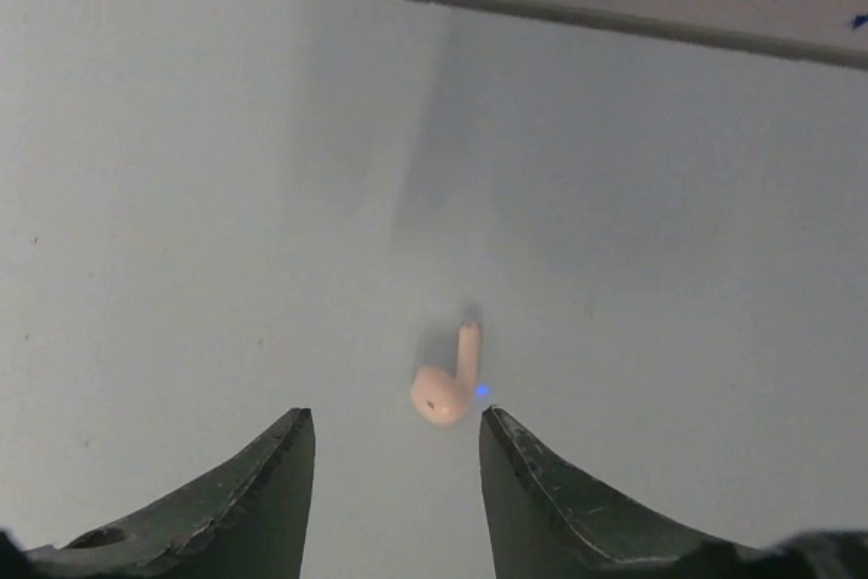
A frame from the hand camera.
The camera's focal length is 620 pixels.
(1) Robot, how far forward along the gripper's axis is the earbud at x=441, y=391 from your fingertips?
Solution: 0.033 m.
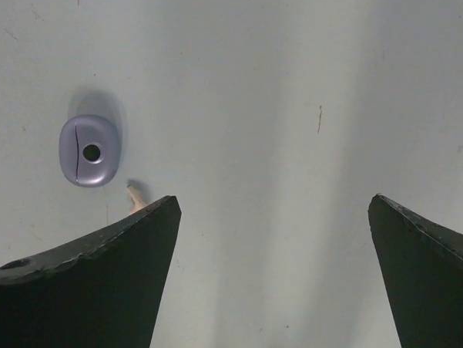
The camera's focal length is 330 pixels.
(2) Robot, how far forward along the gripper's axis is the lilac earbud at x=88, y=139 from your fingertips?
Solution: 0.111 m.
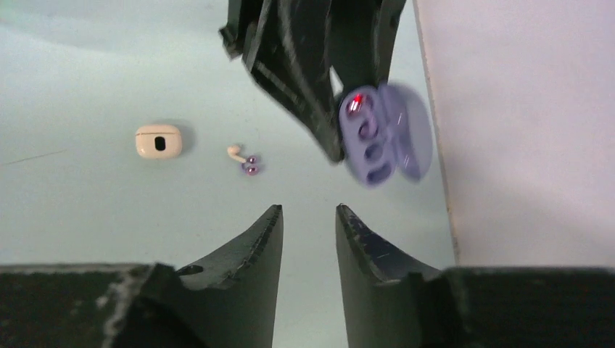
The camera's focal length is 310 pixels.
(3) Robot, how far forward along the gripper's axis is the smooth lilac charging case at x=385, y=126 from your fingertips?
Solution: 0.053 m.
